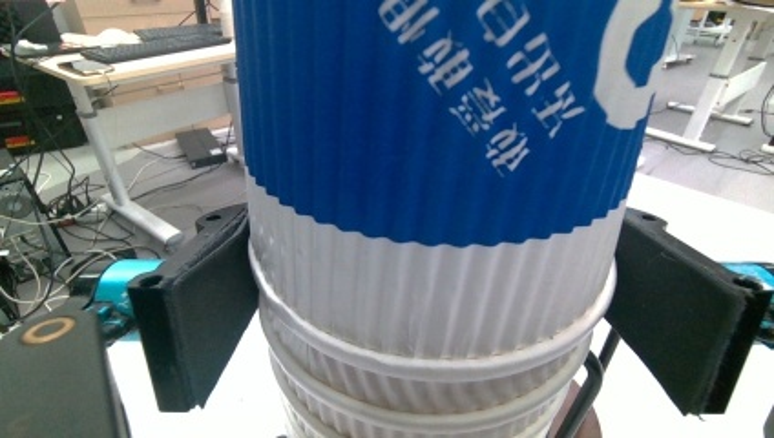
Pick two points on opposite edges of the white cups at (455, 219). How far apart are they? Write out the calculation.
True span ≈ 5.6 cm
Endpoints: (249, 219), (621, 219)
Span in pixels = 621 − 249 = 372 px
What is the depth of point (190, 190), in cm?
179.7
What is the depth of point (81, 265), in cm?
133.6
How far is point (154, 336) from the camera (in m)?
0.064
